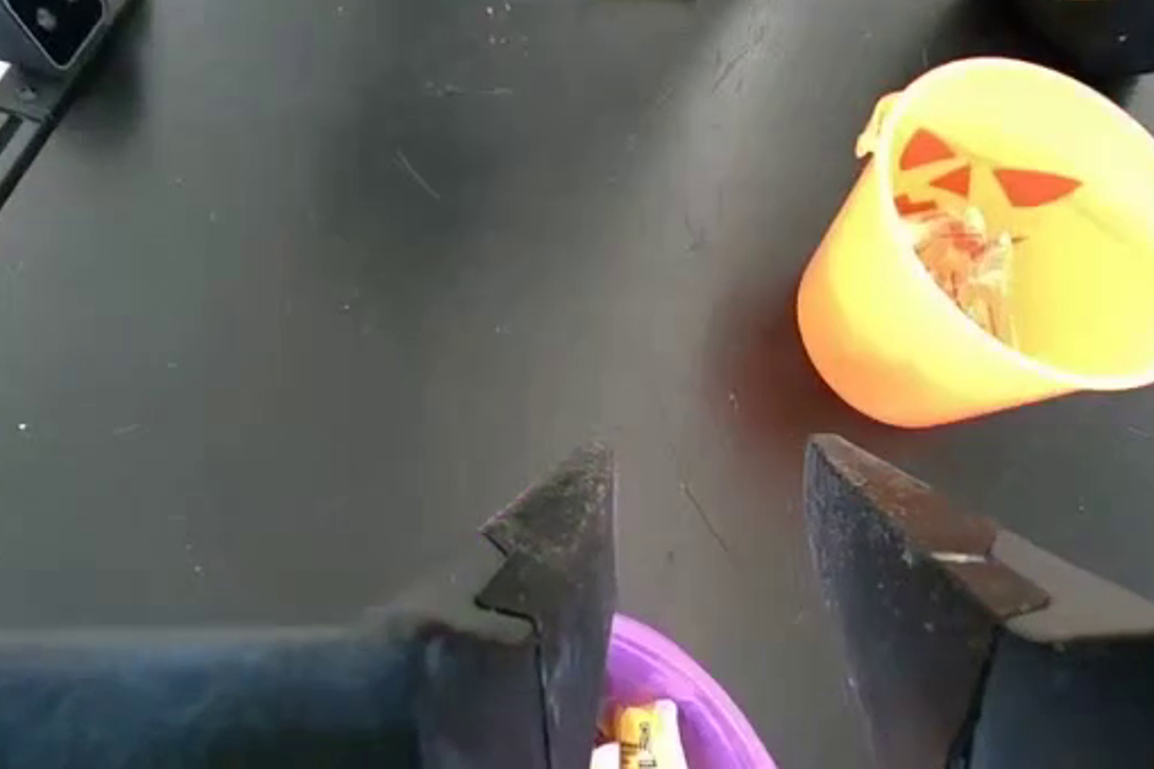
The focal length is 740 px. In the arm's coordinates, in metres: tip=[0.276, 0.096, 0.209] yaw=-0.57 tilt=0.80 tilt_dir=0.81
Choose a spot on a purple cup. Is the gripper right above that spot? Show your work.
Purple cup: at (651, 670)
Spot straight below the gripper: (565, 610)
Offset right in the picture ≈ 0.015 m
Offset up in the picture ≈ -0.024 m
Picture right, in the arm's axes = (cos(yaw), sin(yaw)) = (cos(-0.57), sin(-0.57)) = (0.842, -0.540)
Picture up, in the arm's axes = (-sin(yaw), cos(yaw)) = (0.540, 0.842)
Move = offset right * picture right + offset up * picture up = 0.015 * (0.842, -0.540) + (-0.024) * (0.540, 0.842) = (0.000, -0.028) m
Target = tip + move = (0.276, 0.096) + (0.000, -0.028) = (0.276, 0.068) m
Distance to move = sqrt(0.000^2 + (-0.028)^2) = 0.028 m
Lined up (within 0.02 m)? 0.028 >= 0.02, so no
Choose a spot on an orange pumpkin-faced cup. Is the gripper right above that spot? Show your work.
Orange pumpkin-faced cup: at (998, 141)
Spot straight below the gripper: (565, 610)
Offset right in the picture ≈ 0.181 m
Offset up in the picture ≈ 0.199 m
Picture right, in the arm's axes = (cos(yaw), sin(yaw)) = (cos(-0.57), sin(-0.57)) = (0.842, -0.540)
Picture up, in the arm's axes = (-sin(yaw), cos(yaw)) = (0.540, 0.842)
Move = offset right * picture right + offset up * picture up = 0.181 * (0.842, -0.540) + 0.199 * (0.540, 0.842) = (0.260, 0.070) m
Target = tip + move = (0.276, 0.096) + (0.260, 0.070) = (0.536, 0.166) m
Distance to move = sqrt(0.260^2 + 0.070^2) = 0.269 m
Lined up (within 0.02 m)? 0.269 >= 0.02, so no
